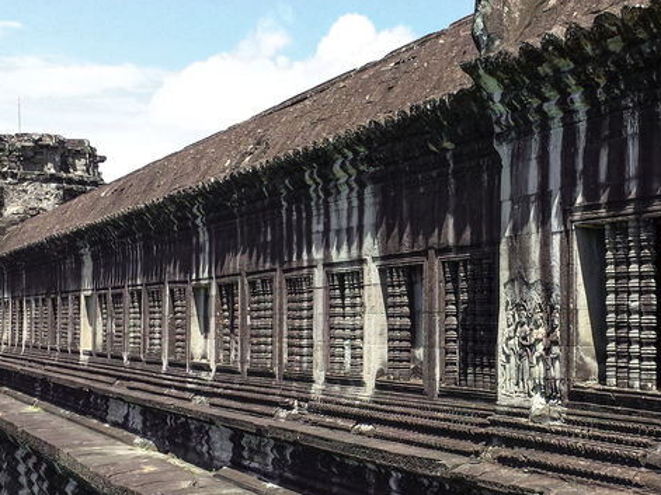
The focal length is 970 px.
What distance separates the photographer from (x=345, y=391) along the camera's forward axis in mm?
8102

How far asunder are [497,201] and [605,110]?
1.14 meters

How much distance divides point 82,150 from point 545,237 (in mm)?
19401

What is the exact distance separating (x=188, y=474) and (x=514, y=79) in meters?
5.15

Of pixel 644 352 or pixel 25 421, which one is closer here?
pixel 644 352

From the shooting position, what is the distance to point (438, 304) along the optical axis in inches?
275

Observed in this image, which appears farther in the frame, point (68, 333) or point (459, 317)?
point (68, 333)

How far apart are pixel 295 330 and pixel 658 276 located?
173 inches

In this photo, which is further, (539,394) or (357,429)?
(357,429)

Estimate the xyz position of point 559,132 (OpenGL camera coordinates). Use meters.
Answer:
(1.34, 0.67, -5.69)

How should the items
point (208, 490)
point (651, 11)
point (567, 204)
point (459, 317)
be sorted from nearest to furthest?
point (651, 11) < point (567, 204) < point (459, 317) < point (208, 490)

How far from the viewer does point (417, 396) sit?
716 cm

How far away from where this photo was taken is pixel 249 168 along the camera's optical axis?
928cm

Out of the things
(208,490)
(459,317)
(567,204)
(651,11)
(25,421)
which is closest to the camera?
(651,11)

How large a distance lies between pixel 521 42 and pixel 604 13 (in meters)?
0.70

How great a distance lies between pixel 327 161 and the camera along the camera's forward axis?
8.14 metres

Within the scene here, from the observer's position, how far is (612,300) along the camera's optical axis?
5370 millimetres

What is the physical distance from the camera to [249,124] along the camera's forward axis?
11271mm

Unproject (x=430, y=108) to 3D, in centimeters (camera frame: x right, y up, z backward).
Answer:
(68, 94, -664)

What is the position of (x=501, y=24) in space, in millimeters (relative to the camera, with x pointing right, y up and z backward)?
(1040, 1355, -5944)

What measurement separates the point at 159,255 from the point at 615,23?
27.6 ft

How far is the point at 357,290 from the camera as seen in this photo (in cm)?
806

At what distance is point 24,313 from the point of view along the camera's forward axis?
2017cm
